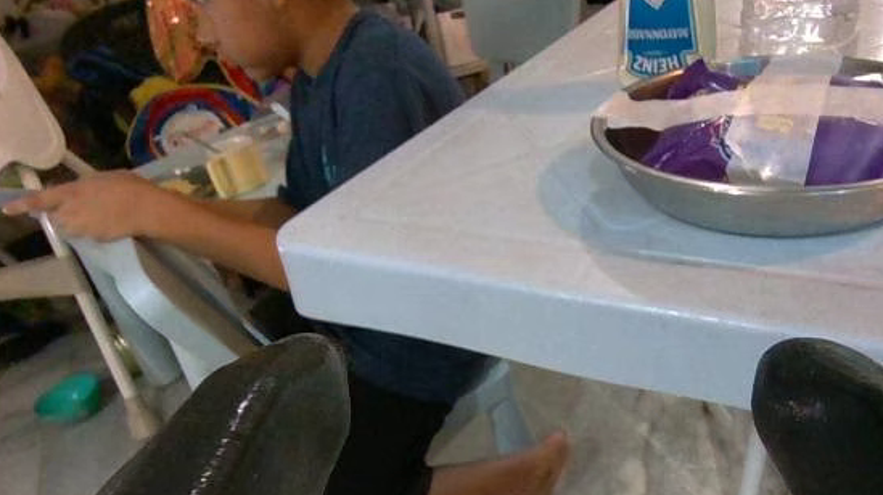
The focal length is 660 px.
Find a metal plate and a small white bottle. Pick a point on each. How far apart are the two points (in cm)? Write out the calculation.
Metal plate: pixel (755, 211), depth ~ 25.7 cm
Small white bottle: pixel (668, 26), depth ~ 38.5 cm
Difference in the image plane ~ 13.3 cm
Depth difference = 38.5 - 25.7 = 12.8 cm
Distance = sqrt(difference in the image plane**2 + depth difference**2) = sqrt(13.3**2 + 12.8**2) = 18.5 cm
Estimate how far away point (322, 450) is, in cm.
9.1
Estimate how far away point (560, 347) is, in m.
0.28
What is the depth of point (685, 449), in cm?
113.7
